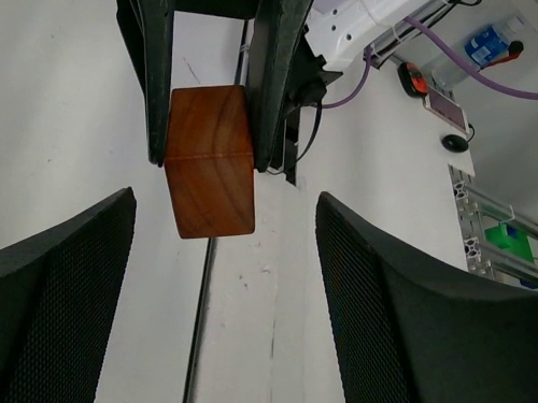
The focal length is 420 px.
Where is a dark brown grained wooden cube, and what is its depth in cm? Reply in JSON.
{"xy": [209, 155], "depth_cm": 13.8}
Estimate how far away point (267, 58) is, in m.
0.138
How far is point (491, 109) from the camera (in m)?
1.127
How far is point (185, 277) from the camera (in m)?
0.460
